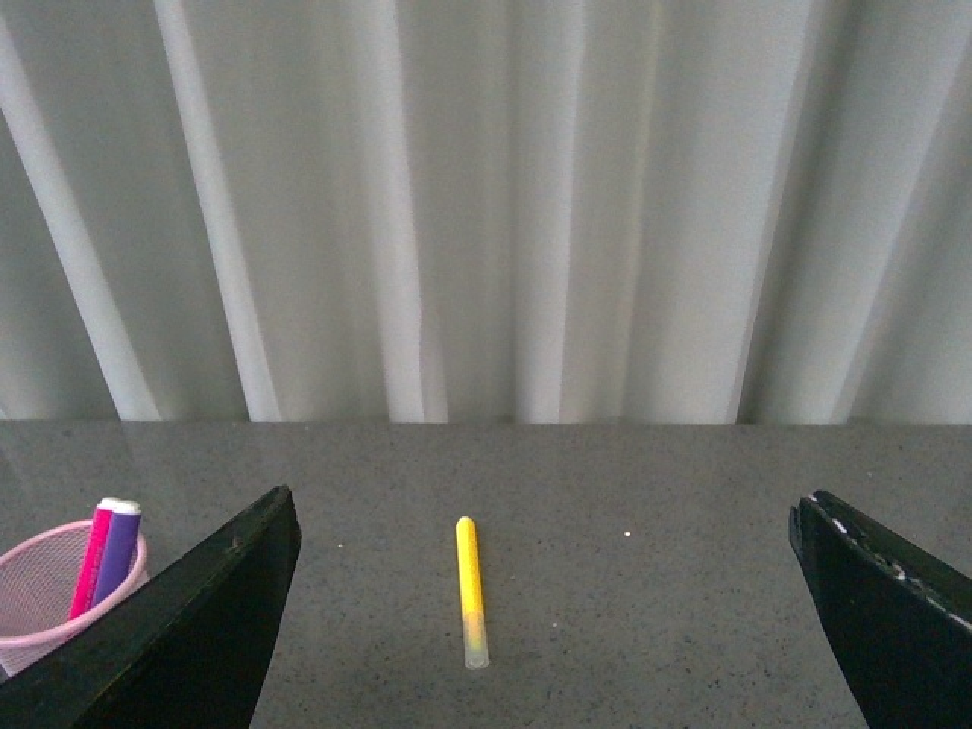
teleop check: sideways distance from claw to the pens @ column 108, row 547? 24cm left to line up with the pens @ column 108, row 547.
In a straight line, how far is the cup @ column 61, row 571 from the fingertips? Distance is 41cm.
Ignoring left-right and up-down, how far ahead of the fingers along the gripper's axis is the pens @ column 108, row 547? Around 18cm to go.
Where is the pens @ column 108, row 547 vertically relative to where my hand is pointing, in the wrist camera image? 20cm down in the tool frame.
